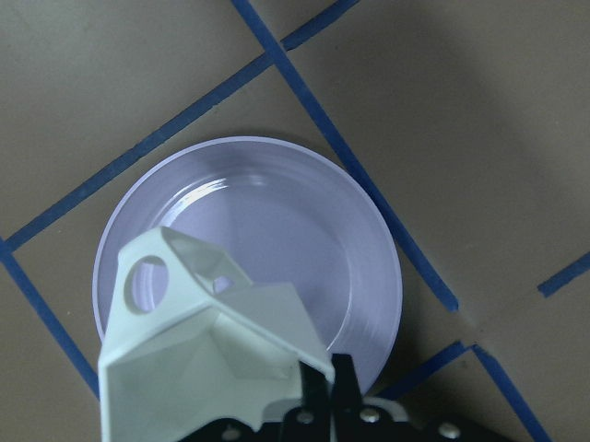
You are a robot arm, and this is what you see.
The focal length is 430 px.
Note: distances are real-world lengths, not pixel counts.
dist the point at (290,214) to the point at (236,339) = 0.11 m
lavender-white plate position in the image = (277,203)
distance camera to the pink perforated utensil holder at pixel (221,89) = Pink perforated utensil holder not found
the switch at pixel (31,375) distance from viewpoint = Not in frame
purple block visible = Nope
